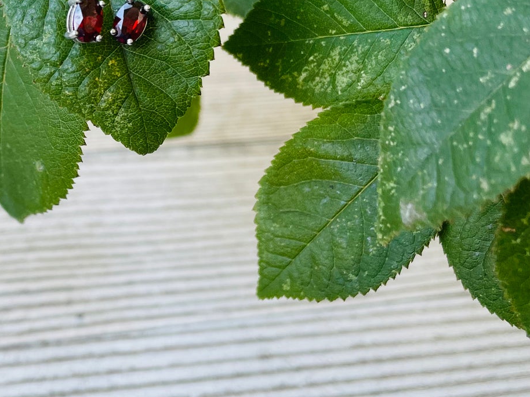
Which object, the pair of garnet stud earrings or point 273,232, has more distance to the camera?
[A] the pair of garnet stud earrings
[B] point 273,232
B
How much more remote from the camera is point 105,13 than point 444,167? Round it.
0.03 m
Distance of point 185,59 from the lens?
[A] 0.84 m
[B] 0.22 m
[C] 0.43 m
B
